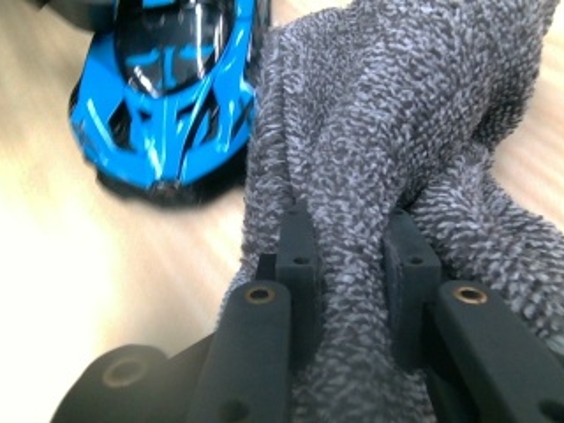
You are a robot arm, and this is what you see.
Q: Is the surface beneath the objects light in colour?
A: Yes, the surface is light in colour.
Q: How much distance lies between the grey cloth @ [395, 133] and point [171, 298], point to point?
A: 90 mm or so.
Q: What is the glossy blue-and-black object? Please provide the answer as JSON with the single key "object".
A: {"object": "toy car"}
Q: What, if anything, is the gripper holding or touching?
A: A grey cloth.
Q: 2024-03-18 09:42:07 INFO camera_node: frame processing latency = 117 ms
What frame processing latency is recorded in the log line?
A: The recorded frame processing latency is 117 ms.
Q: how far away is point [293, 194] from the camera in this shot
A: About 90 mm.
